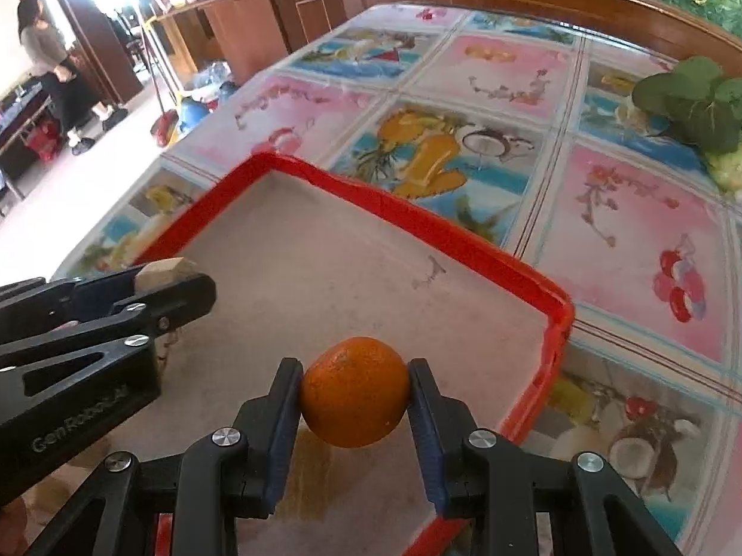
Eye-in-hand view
1. Does the small orange at (354, 393) fit in 8.1 centimetres of space side to side? (yes/no)
yes
